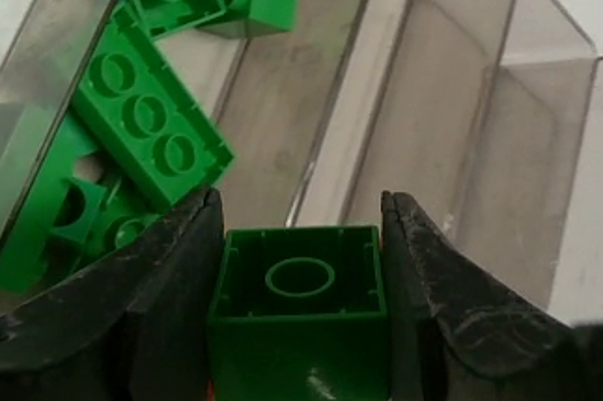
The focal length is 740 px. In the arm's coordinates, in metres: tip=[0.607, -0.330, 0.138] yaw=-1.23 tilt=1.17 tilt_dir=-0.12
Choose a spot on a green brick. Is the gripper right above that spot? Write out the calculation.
Green brick: at (299, 318)
Spot straight below the gripper: (303, 206)
Error right in the image: about -0.020 m
Error up in the image: about -0.017 m
Image right, in the arm's axes = (cos(yaw), sin(yaw)) = (cos(-1.23), sin(-1.23)) = (0.334, -0.942)
Image up, in the arm's axes = (-sin(yaw), cos(yaw)) = (0.942, 0.334)
Move = error right * image right + error up * image up = -0.020 * (0.334, -0.942) + (-0.017) * (0.942, 0.334) = (-0.023, 0.013) m
Goal = tip + move = (0.607, -0.330) + (-0.023, 0.013) = (0.584, -0.317) m
Length of the move = sqrt((-0.023)^2 + 0.013^2) = 0.026 m
Lined up (within 0.02 m)? 0.026 >= 0.02, so no
